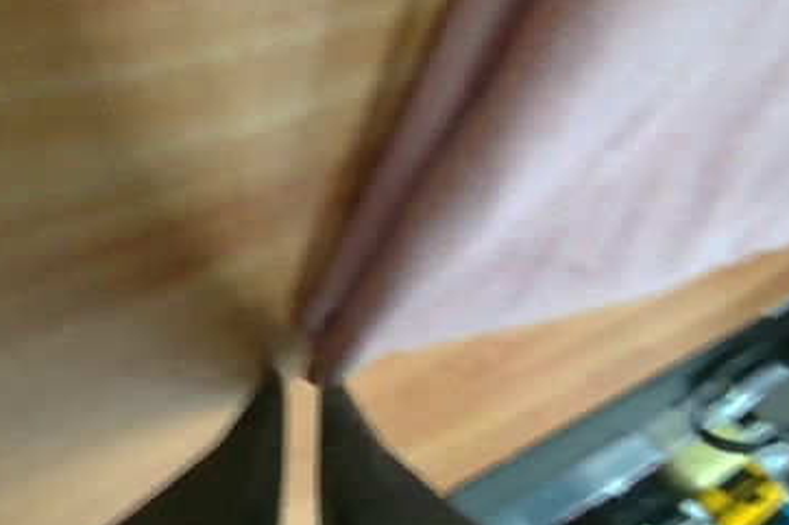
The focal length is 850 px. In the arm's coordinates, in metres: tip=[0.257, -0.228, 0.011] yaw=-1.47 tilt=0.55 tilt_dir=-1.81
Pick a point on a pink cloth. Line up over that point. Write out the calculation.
Pink cloth: pixel (742, 70)
Where the gripper would land: (287, 377)
Offset right in the picture ~ 0.068 m
Offset up in the picture ~ 0.052 m
Picture right, in the arm's axes = (cos(yaw), sin(yaw)) = (cos(-1.47), sin(-1.47)) = (0.101, -0.995)
Picture up, in the arm's axes = (-sin(yaw), cos(yaw)) = (0.995, 0.101)
Move = offset right * picture right + offset up * picture up = 0.068 * (0.101, -0.995) + 0.052 * (0.995, 0.101) = (0.059, -0.062) m
New position = tip + move = (0.257, -0.228) + (0.059, -0.062) = (0.316, -0.290) m
Length of the move = sqrt(0.059**2 + (-0.062)**2) = 0.086 m
Already lined up (within 0.02 m)? 0.086 >= 0.02, so no
